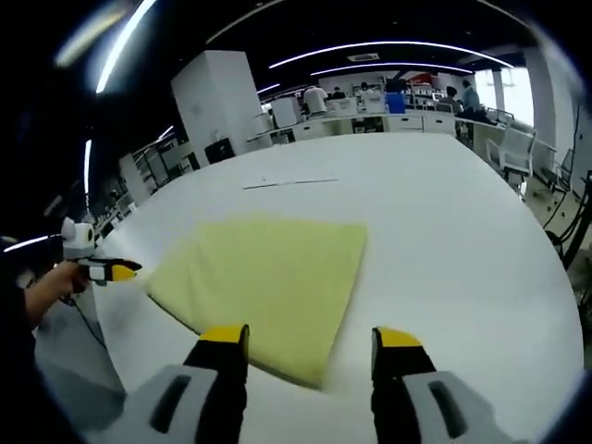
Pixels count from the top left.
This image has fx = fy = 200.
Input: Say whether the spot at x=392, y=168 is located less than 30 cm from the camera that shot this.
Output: No.
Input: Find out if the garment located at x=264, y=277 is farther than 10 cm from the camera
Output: Yes.
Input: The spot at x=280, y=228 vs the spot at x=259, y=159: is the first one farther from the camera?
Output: No.
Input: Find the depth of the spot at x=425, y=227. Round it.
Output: 25 cm.
